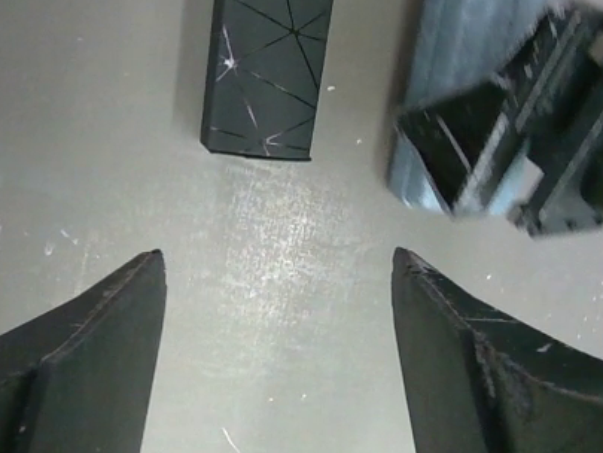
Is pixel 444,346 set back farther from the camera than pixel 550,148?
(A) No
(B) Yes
A
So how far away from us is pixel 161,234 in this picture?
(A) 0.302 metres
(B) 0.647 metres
A
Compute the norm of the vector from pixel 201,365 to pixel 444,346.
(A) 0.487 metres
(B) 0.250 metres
B
